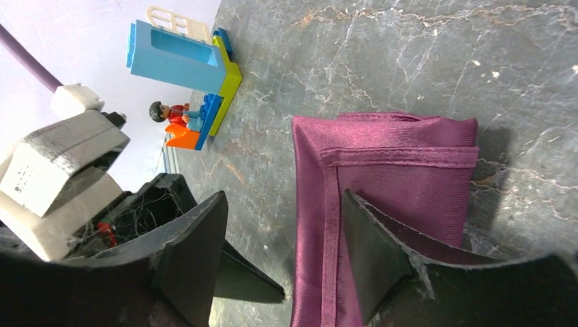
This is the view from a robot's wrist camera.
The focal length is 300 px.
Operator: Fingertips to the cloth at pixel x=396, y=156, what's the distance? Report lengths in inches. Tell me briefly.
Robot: 2.3 inches, roughly.
